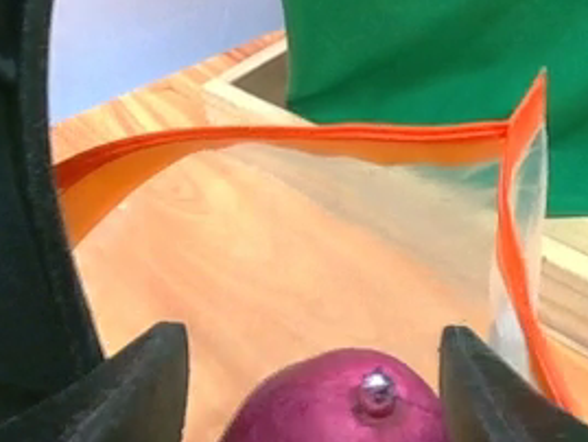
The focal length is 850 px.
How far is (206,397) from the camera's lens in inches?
17.56

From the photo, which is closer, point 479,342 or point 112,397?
point 112,397

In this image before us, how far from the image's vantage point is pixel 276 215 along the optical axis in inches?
21.83

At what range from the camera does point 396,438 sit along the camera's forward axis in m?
0.100

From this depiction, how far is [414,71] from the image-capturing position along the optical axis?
532 millimetres

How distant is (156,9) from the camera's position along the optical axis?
724 mm

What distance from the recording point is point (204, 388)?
0.450 m

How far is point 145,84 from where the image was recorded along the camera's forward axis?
0.740 m

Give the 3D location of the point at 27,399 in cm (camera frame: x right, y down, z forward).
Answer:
(-4.0, 2.7, 12.9)

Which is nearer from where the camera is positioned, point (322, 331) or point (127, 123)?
point (322, 331)

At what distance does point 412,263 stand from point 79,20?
350mm

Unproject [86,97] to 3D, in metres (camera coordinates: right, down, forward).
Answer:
(-0.169, -0.101, 0.711)

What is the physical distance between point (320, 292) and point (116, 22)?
0.333m

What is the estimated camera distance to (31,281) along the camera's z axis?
12.5cm

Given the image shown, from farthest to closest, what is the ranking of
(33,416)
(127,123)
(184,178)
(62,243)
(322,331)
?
(127,123), (184,178), (322,331), (62,243), (33,416)

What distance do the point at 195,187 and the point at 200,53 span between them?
21.8cm

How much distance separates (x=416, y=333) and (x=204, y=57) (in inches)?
15.67

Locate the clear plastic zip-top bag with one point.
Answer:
[335,215]
